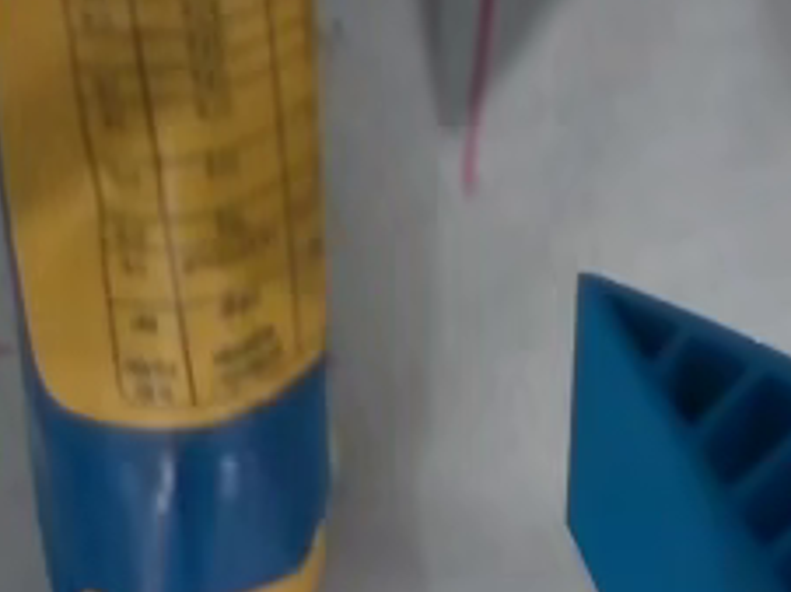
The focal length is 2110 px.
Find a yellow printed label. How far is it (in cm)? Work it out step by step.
Pixel: (152, 64)
Edges: (4, 177), (318, 153)
Apparent span = √((318 - 4)² + (177 - 153)²) = 315 px
Real span ≈ 3.0 cm
Depth = focal length · real span / apparent span = 2110 · 3.0 / 315 = 20.1 cm
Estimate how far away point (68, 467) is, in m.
0.216
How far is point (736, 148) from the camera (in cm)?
23.4
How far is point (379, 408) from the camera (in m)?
0.246
